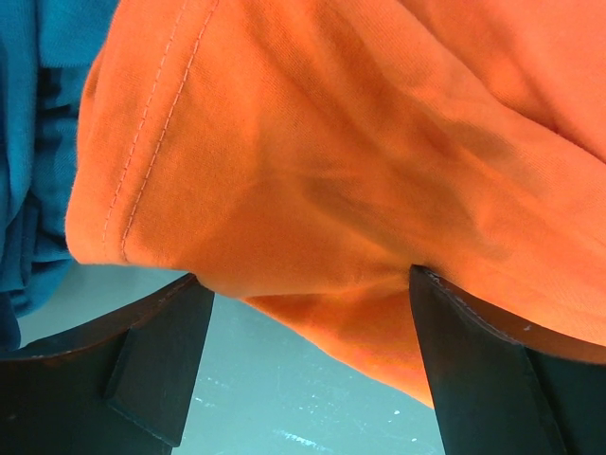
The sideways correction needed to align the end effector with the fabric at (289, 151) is seven millimetres left.
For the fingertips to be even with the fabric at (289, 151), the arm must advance seven millimetres.
